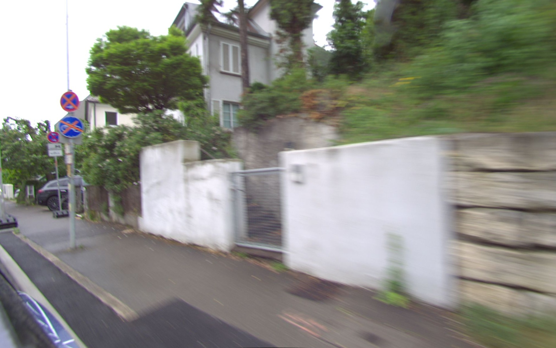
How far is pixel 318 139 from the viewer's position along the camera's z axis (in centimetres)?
569

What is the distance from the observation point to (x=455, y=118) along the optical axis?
3.05m

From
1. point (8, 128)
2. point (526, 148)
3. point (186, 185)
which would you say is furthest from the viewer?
point (8, 128)

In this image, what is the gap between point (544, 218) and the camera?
7.66 ft

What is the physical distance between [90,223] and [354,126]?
8.24 metres

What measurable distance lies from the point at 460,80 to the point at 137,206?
6.88 m

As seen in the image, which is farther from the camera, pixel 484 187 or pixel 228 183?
pixel 228 183

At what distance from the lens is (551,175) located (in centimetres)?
233

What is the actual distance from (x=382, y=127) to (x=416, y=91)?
1.04 m

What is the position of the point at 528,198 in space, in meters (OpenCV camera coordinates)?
(2.12, 0.21, 2.40)

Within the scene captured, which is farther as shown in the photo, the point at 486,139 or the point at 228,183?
the point at 228,183

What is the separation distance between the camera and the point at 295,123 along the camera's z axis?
238 inches

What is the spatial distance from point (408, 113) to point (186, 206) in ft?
13.5

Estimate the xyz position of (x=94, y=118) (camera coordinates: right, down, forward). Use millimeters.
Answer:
(-16584, -4868, 26764)

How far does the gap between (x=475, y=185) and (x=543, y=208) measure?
0.51 metres

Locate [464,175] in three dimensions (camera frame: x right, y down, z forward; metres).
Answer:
(1.75, 0.02, 2.65)

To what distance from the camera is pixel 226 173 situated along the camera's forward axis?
16.1ft

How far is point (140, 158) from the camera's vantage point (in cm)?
685

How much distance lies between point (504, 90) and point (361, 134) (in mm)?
1641

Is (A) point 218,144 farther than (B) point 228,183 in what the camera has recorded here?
Yes

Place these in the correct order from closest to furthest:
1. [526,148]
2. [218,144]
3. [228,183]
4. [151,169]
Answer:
[526,148] → [228,183] → [151,169] → [218,144]

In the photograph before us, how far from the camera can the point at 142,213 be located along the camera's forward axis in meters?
6.75

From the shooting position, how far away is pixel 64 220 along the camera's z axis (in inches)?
399
